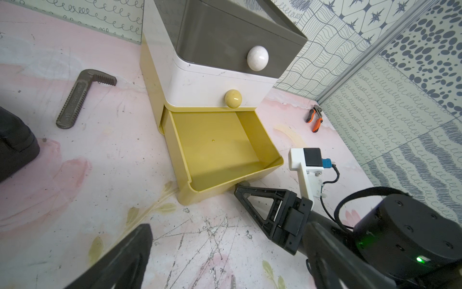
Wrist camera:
Laterally, the white knob near (257, 56) lies away from the gripper tips by 0.038 m to the right.
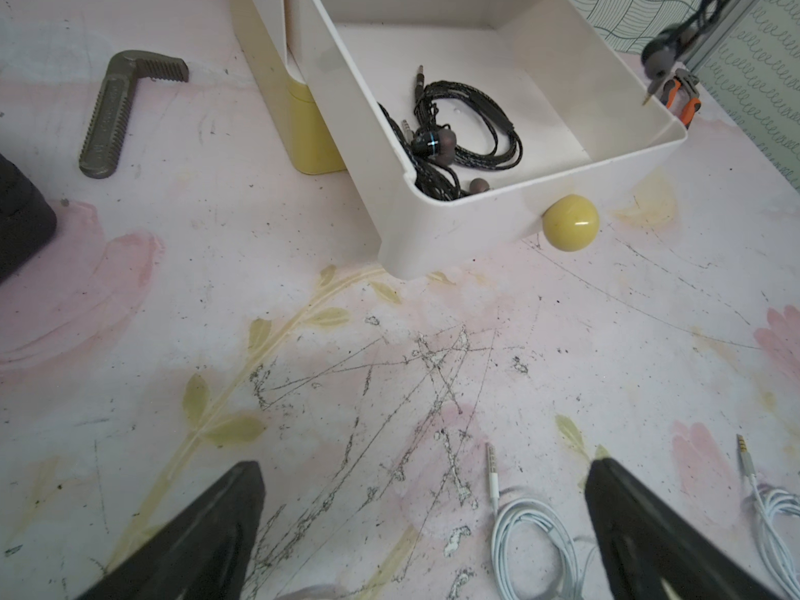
Laterally, the white drawer near (508, 40) lies away from the gripper tips by 0.071 m to the right.
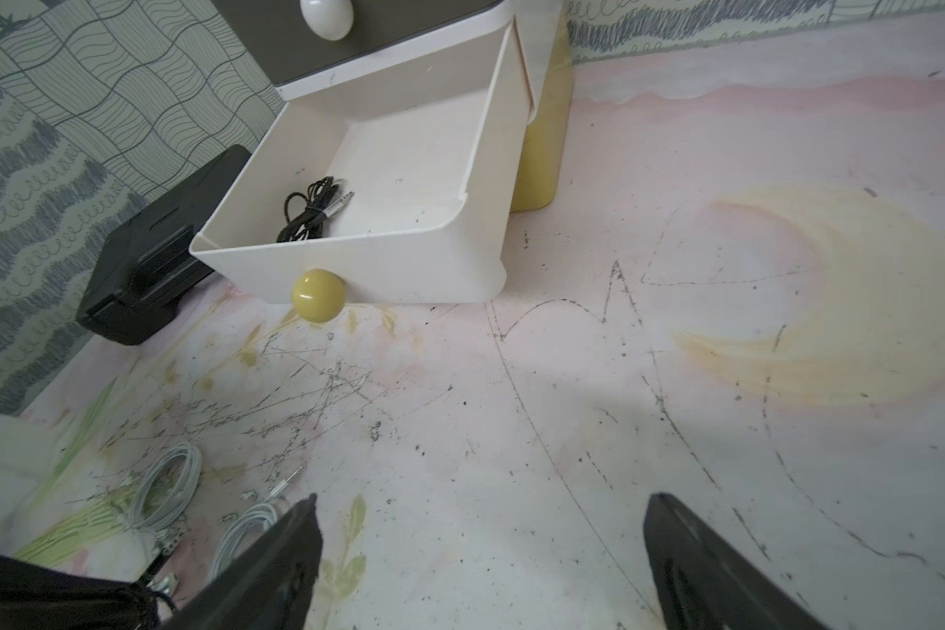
Laterally, the white drawer near (416, 131) lies away from the gripper tips by 0.056 m to the left.
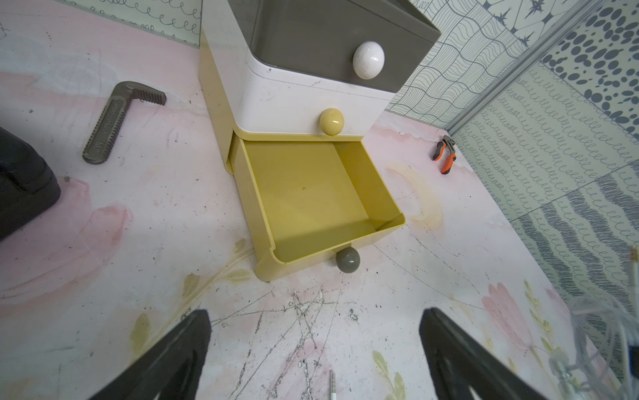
Laterally, the grey knob near (347, 257) lies away from the gripper tips by 0.037 m to the right.
